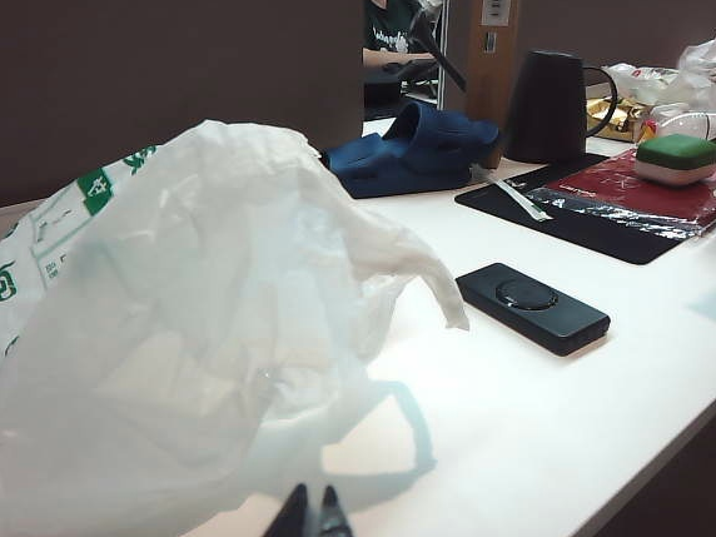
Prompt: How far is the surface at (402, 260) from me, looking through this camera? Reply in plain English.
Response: The surface at (402, 260) sits 10.0in from the camera.

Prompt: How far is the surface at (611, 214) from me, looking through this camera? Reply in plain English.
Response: The surface at (611, 214) sits 29.8in from the camera.

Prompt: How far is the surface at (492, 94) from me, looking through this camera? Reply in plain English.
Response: The surface at (492, 94) sits 36.0in from the camera.

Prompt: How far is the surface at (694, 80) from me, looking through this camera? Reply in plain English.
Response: The surface at (694, 80) sits 44.8in from the camera.

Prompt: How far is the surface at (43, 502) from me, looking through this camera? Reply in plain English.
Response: The surface at (43, 502) sits 10.9in from the camera.

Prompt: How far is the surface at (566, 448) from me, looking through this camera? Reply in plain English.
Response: The surface at (566, 448) sits 15.3in from the camera.

